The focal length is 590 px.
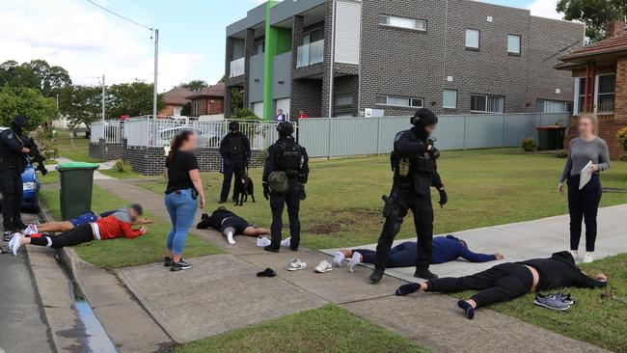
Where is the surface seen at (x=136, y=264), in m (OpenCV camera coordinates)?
(-2.16, 1.08, 7.20)

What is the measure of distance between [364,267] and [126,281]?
8.73ft

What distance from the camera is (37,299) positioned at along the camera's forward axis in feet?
19.5

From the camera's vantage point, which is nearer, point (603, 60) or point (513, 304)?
point (513, 304)

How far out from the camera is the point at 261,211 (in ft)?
37.0

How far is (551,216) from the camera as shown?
963 cm

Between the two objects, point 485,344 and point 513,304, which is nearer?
point 485,344

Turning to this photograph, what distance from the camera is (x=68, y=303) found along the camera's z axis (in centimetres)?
597

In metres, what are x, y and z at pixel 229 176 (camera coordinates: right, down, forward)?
(-1.77, -0.01, 12.38)

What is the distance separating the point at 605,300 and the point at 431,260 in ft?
6.07

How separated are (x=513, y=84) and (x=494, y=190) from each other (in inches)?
780

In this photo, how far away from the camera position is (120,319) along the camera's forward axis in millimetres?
5391

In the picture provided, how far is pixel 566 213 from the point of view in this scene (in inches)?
387

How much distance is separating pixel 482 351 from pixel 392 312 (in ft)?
3.47

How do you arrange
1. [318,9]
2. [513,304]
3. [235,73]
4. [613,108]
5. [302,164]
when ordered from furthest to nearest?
[235,73] > [318,9] > [613,108] > [302,164] > [513,304]

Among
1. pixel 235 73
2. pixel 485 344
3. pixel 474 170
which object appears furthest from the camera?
pixel 235 73

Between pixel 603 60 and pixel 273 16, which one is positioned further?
pixel 273 16

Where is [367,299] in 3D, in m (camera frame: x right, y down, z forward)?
(0.49, 1.13, 5.40)

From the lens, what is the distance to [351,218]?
10.2 m

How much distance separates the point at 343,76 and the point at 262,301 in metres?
23.2

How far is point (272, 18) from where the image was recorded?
31469 millimetres

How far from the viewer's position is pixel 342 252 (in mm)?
6723

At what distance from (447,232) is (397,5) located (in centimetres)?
2090
